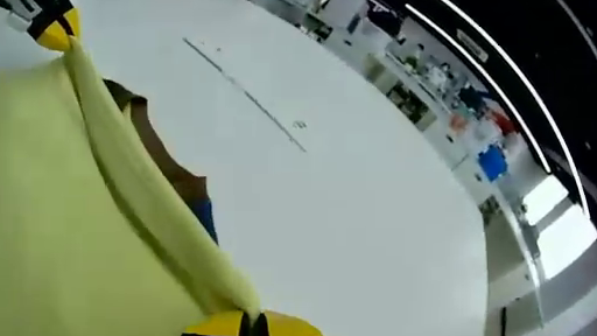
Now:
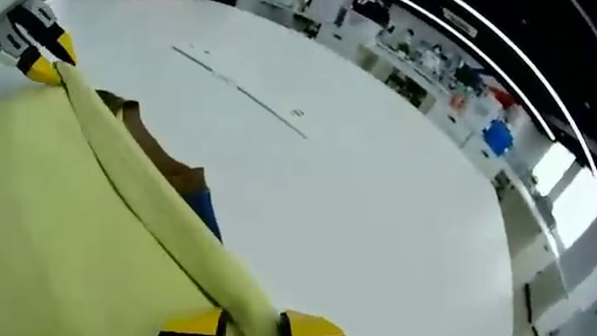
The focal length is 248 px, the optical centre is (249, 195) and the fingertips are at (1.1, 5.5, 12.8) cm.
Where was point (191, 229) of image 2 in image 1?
[192, 240]
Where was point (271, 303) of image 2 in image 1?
[260, 307]
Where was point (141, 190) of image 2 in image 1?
[145, 195]
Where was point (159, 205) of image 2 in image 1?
[163, 213]
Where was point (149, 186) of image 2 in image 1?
[154, 191]
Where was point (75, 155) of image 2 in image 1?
[76, 147]
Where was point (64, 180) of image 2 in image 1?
[67, 175]
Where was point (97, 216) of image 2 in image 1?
[99, 217]
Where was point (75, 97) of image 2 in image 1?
[81, 84]
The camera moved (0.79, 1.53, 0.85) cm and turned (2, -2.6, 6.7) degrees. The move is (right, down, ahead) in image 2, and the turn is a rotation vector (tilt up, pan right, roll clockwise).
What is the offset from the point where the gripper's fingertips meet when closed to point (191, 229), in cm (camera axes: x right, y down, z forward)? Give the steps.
Match in image 1: (192, 240)
Lens distortion: small
Corrected for the turn = (192, 240) rotated by (-2, 2.6, -6.7) degrees = (209, 254)
Shift in y = 254 − 229 = 25 px
Pixels from centre = 254 − 195 = 59 px
Depth = (focal length × move down − pixels from centre × move ahead) / shift = (248 × 1.53 − 59 × 0.85) / 25 = (379.44 − 50.15) / 25 = 329.29 / 25 = 13.2 cm
Right of the camera = (x − centre x) × depth / focal length = (191 − 249) × 13.2 / 248 = -3.1 cm
Down from the camera = (y − centre y) × depth / focal length = (229 − 195) × 13.2 / 248 = 1.8 cm
Offset = (right, down, depth) − fingertips = (-3.1, 1.8, 13.2) − (1.1, 5.5, 12.8) = (-4.2, -3.7, 0.4) cm
If I closed now, would that point be between the fingertips? no
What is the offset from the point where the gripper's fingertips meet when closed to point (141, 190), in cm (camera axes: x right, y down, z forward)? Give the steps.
Match in image 1: (145, 195)
Lens distortion: small
Corrected for the turn = (145, 195) rotated by (-2, 2.6, -6.7) degrees = (159, 215)
Shift in y = 215 − 190 = 25 px
Pixels from centre = 215 − 195 = 20 px
Depth = (focal length × move down − pixels from centre × move ahead) / shift = (248 × 1.53 − 20 × 0.85) / 25 = (379.44 − 17) / 25 = 362.44 / 25 = 14.5 cm
Right of the camera ≈ -6.7 cm
Down from the camera ≈ -0.3 cm
Offset = (right, down, depth) − fingertips = (-6.7, -0.3, 14.5) − (1.1, 5.5, 12.8) = (-7.8, -5.8, 1.7) cm
If I closed now, would that point be between the fingertips? no
